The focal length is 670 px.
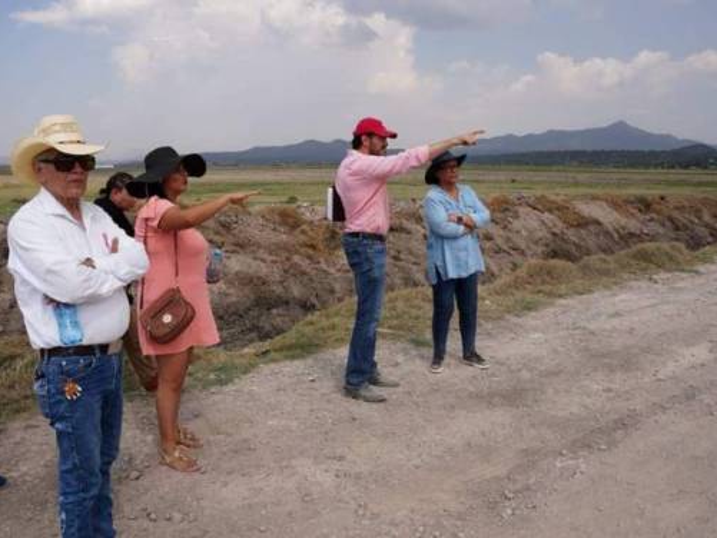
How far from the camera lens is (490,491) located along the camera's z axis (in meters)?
4.08

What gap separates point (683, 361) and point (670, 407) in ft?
4.73

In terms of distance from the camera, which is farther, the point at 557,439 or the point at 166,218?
the point at 557,439

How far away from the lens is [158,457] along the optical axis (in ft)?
14.6

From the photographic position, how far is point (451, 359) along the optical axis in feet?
22.0

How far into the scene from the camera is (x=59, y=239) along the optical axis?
108 inches

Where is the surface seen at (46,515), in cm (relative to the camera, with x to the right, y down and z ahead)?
(-174, 137, 372)

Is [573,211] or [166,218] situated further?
[573,211]

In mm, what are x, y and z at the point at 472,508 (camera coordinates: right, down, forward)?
(661, 1385, 3879)

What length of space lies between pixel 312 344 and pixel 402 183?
43153mm

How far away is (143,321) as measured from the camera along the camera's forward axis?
390 cm

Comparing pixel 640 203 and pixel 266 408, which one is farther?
pixel 640 203

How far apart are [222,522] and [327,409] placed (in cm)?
177

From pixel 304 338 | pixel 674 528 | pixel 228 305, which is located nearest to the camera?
pixel 674 528

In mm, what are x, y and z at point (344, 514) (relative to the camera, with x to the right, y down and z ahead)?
(-81, 1388, 3793)

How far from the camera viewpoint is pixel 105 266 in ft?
9.13

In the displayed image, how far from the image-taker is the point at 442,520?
12.3ft

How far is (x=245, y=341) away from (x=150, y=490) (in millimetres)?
9179

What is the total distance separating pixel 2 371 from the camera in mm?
6275

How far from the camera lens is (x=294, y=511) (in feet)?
12.5

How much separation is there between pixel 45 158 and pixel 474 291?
4.34 meters

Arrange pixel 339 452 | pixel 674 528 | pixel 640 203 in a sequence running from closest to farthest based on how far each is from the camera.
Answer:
1. pixel 674 528
2. pixel 339 452
3. pixel 640 203

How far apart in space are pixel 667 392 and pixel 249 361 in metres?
3.82
